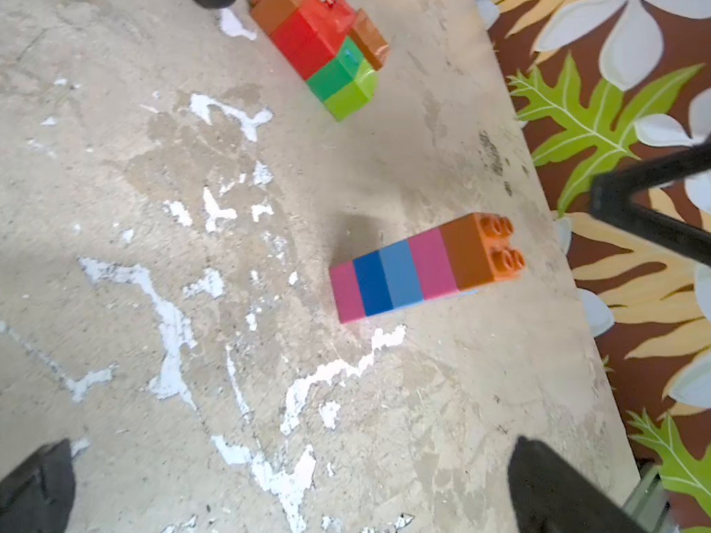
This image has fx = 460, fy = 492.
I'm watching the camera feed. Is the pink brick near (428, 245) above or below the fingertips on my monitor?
Above
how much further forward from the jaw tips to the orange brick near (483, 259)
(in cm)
11.9 centimetres
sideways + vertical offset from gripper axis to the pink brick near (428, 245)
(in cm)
Right 6.6 centimetres and down 3.4 centimetres
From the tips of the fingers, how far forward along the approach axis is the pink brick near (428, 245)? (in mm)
139 millimetres
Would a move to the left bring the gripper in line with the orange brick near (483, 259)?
No
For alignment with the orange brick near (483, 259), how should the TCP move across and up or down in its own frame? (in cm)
Right 8.6 centimetres and down 2.9 centimetres
